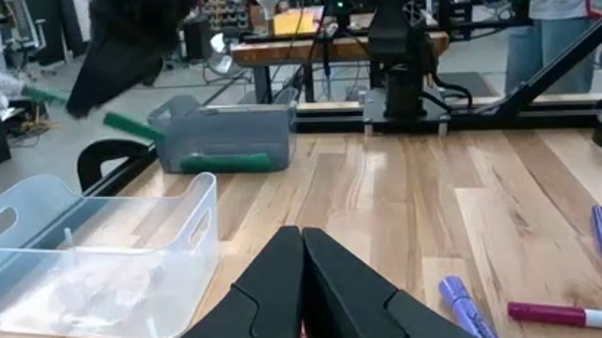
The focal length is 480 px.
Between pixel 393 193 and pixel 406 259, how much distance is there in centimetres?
13.6

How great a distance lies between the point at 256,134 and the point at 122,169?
0.189 m

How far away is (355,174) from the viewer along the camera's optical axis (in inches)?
24.07

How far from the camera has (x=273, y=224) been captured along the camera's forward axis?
1.656 ft

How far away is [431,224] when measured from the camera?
1.594 feet

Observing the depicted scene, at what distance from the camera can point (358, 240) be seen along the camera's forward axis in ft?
1.531

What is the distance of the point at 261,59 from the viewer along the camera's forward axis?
175.0cm

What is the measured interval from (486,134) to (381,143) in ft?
0.507

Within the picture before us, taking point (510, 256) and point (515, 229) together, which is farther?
point (515, 229)

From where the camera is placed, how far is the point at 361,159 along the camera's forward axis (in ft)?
2.162

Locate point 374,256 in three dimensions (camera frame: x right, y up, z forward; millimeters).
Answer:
(66, -79, 438)

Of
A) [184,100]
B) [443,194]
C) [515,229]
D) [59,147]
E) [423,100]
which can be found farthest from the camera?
[59,147]

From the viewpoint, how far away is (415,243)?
456 mm

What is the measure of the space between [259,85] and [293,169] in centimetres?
125.0

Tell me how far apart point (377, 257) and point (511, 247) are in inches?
4.70

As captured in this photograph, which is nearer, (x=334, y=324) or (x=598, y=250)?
(x=334, y=324)

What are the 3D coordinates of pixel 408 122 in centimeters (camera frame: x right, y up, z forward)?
(16.0, 7.0, 73.0)

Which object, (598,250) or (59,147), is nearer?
(598,250)

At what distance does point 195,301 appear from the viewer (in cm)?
37.3

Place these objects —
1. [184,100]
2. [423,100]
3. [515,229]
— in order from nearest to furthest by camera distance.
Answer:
[515,229] → [184,100] → [423,100]

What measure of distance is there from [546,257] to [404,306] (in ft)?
1.331

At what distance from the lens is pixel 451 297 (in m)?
0.362

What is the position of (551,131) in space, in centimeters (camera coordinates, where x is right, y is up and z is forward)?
(35.7, 5.4, 71.0)
